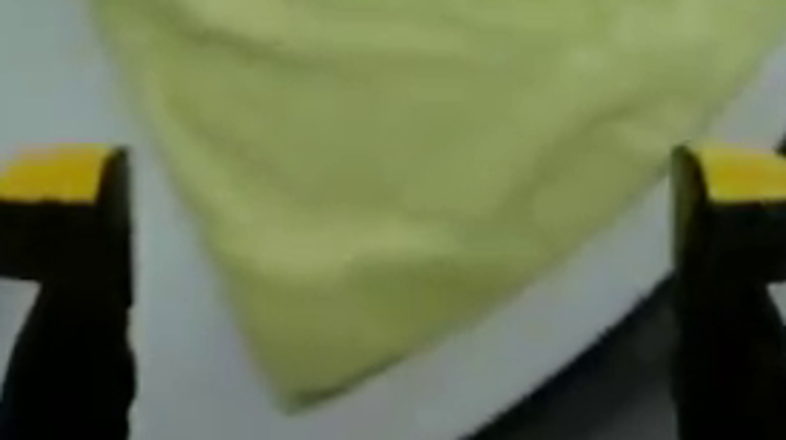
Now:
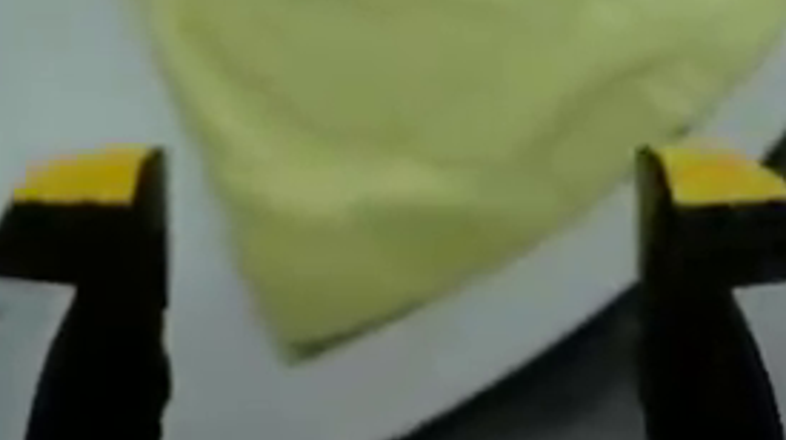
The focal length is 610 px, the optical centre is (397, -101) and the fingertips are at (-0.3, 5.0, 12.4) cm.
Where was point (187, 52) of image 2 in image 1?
[175, 129]
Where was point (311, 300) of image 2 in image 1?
[307, 352]
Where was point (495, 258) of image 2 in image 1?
[478, 309]
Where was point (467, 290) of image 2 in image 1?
[451, 339]
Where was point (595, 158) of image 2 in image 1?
[575, 204]
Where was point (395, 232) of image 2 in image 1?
[381, 289]
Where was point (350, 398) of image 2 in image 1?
out of view
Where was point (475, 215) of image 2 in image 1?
[459, 268]
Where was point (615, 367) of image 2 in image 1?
[636, 381]
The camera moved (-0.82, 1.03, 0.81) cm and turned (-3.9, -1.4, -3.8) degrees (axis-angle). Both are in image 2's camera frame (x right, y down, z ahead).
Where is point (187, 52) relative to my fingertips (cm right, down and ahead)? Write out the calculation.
In image 1: (175, 129)
Lens distortion: too large to triangulate
Depth by eye ≈ 20.4 cm
Right of the camera ≈ -7.5 cm
Down from the camera ≈ 5.5 cm
From the fingertips = (right, down, depth) - fingertips = (-7.5, 5.5, 20.4) - (-0.3, 5.0, 12.4) = (-7.2, 0.5, 8.0) cm
Between the fingers? no
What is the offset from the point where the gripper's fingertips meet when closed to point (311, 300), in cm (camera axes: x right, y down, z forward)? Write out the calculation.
In image 1: (307, 352)
Lens distortion: too large to triangulate
Depth by eye ≈ 15.0 cm
Right of the camera ≈ -2.5 cm
Down from the camera ≈ 11.8 cm
From the fingertips = (right, down, depth) - fingertips = (-2.5, 11.8, 15.0) - (-0.3, 5.0, 12.4) = (-2.2, 6.8, 2.6) cm
Between the fingers? no
